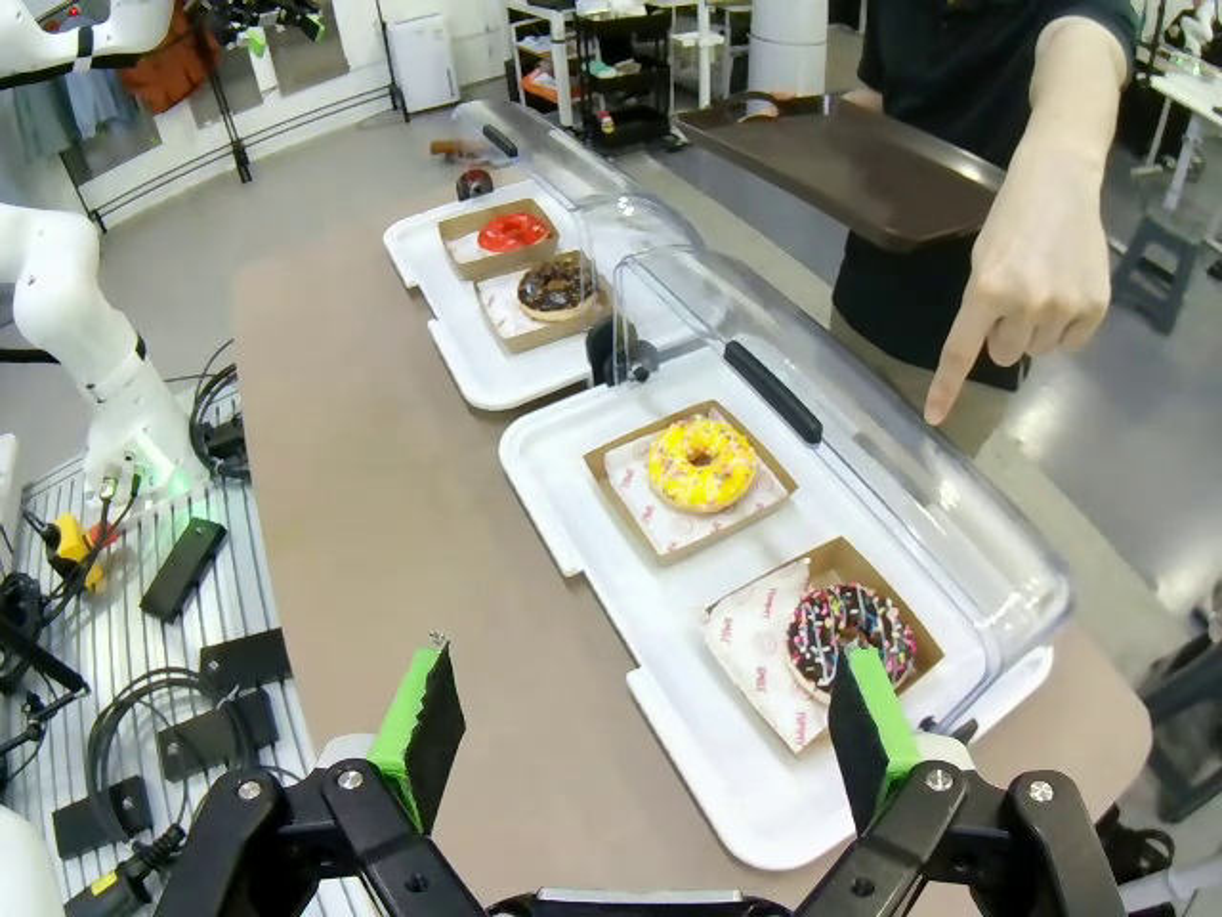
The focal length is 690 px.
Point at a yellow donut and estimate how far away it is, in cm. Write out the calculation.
Location: (701, 463)
Endpoints: (665, 430), (736, 500)
Span in the image = √((736 − 665)² + (500 − 430)²) = 100 px
Real span ≈ 9.1 cm
Distance from the camera = focal length × real span ÷ span in the image = 690 × 9.1 ÷ 100 = 62.8 cm
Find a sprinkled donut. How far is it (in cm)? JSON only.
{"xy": [837, 616], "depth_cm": 48.2}
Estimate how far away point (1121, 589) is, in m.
1.453
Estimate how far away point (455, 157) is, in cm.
301.4
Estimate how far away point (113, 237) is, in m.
2.990
